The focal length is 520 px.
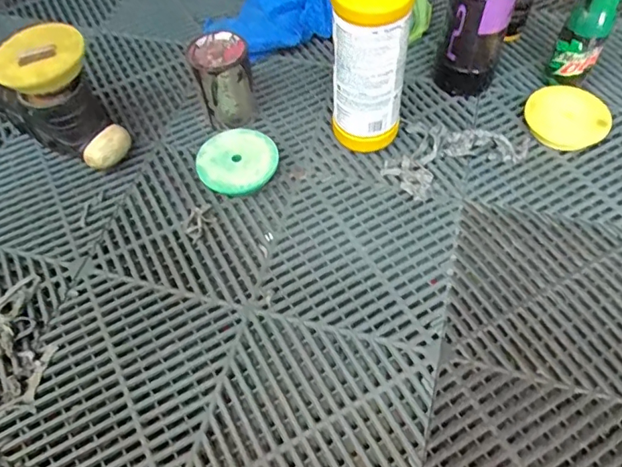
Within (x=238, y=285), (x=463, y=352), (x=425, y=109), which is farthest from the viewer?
(x=425, y=109)

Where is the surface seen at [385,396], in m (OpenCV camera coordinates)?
(0.070, 0.154, 0.492)

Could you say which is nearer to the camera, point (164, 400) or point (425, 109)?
point (164, 400)

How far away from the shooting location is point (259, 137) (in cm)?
65.5

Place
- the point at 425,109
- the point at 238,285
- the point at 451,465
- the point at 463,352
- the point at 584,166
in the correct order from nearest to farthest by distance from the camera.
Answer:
the point at 451,465 → the point at 463,352 → the point at 238,285 → the point at 584,166 → the point at 425,109

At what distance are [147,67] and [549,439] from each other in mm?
703

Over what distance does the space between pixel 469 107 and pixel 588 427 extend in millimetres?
416

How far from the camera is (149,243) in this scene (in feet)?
1.99

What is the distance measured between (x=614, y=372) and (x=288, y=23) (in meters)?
0.62

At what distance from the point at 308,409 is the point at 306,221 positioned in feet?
0.71

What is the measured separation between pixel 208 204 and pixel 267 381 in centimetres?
23.1

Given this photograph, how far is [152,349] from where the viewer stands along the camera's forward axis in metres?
0.53

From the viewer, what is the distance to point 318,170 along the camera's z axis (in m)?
0.65

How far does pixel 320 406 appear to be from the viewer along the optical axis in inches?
19.40

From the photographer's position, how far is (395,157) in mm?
656

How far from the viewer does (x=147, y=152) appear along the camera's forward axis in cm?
69.3

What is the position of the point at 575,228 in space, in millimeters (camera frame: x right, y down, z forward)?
(297, -6, 587)

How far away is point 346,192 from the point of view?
634mm

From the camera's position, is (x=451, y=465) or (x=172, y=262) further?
(x=172, y=262)

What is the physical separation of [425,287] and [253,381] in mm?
202

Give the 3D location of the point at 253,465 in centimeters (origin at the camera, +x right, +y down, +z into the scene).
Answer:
(-5.1, 20.5, 46.3)

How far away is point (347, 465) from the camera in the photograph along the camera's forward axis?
465mm

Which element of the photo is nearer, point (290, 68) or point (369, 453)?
point (369, 453)
